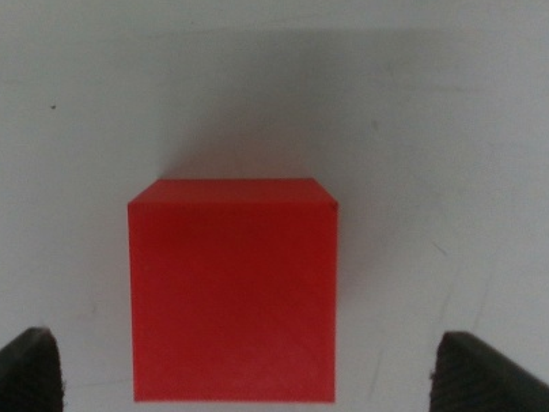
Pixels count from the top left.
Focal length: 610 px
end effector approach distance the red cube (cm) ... 3.2
